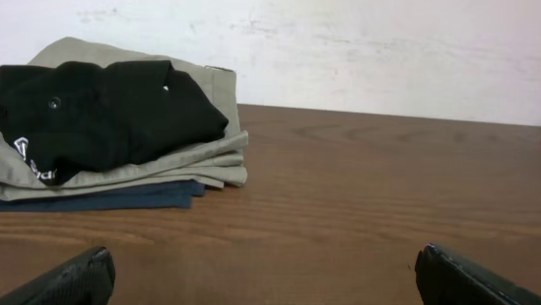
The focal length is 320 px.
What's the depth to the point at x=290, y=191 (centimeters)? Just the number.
40.8
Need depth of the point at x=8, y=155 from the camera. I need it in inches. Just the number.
12.0
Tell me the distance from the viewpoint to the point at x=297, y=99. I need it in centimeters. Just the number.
62.6
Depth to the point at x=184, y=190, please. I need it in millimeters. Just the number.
357
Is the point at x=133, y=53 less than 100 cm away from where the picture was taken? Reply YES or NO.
YES
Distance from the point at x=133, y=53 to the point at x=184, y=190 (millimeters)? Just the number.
237
